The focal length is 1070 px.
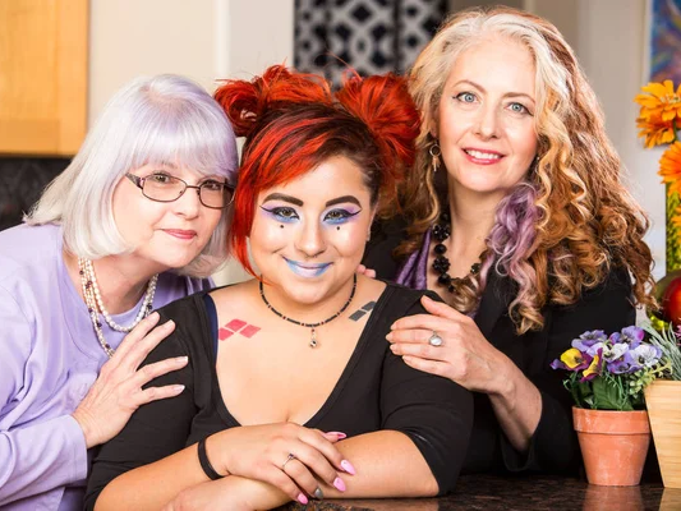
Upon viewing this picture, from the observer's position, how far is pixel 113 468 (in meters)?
1.66

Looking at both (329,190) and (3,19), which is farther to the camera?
(3,19)

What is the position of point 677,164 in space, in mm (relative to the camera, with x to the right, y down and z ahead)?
(641, -174, 2037)

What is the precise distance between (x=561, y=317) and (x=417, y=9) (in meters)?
3.45

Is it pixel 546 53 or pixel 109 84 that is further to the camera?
pixel 109 84

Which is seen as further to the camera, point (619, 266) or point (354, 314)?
point (619, 266)

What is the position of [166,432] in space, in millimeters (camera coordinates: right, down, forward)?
(-275, 280, 1685)

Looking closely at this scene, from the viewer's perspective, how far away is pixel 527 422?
6.12 ft

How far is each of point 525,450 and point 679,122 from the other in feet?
2.56

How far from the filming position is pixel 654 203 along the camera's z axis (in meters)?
3.73

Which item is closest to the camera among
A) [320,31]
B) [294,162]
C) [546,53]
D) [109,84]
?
[294,162]

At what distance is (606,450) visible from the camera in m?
1.70

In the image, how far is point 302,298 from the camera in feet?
5.58

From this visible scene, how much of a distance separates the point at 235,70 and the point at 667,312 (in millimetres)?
1242

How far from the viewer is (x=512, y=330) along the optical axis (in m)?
2.09

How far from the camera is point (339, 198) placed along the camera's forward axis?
1682 mm

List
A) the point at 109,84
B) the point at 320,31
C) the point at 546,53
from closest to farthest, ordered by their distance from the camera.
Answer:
the point at 546,53 → the point at 109,84 → the point at 320,31

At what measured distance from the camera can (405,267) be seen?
2303 millimetres

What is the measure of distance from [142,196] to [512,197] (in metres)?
0.76

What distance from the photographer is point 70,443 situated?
182 cm

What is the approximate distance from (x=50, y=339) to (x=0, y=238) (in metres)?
0.24

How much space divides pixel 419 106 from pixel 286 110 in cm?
63

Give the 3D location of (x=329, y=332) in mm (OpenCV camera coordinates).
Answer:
(-19, 127, 1756)
